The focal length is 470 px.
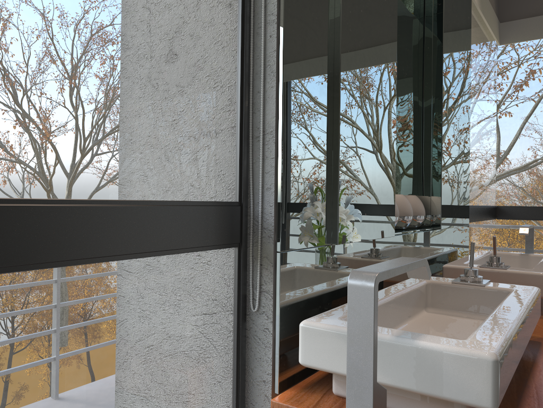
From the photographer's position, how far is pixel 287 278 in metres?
0.97

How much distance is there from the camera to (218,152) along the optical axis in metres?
5.34

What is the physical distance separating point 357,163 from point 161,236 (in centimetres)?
61

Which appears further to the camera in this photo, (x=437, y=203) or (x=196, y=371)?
(x=196, y=371)

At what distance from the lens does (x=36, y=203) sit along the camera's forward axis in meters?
0.62

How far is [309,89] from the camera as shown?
3.42 ft

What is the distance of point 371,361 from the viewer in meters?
0.63

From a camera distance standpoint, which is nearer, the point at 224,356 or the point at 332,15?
the point at 332,15

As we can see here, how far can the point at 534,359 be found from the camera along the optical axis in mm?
1149

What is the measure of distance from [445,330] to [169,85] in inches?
175

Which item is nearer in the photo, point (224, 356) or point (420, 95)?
point (420, 95)

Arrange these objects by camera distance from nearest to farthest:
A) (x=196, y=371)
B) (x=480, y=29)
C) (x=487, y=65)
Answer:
(x=196, y=371) → (x=480, y=29) → (x=487, y=65)

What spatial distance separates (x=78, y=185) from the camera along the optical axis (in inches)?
114

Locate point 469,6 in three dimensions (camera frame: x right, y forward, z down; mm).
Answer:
(1003, 2388, -977)

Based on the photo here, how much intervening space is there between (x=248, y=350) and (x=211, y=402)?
152 inches

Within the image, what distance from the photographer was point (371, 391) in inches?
24.7

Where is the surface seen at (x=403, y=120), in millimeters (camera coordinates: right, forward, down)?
(561, 2001, -335)

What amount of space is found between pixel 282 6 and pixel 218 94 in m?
4.39

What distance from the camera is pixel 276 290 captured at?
95cm

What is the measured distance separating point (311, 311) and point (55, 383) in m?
5.30

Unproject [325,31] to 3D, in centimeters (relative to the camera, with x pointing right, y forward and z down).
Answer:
(13, 111, -39)

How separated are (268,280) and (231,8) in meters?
4.54

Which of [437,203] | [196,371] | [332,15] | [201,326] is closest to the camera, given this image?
[332,15]
